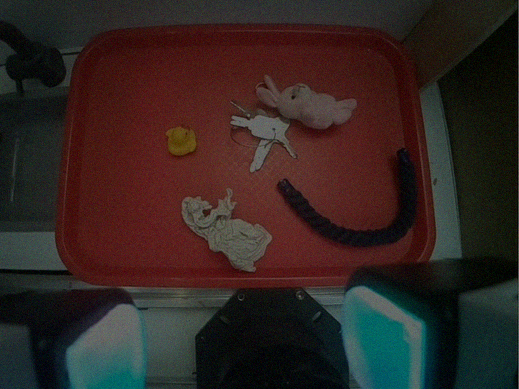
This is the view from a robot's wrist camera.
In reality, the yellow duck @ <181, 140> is 0.032 m wide.
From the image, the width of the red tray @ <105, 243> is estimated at 0.400 m.
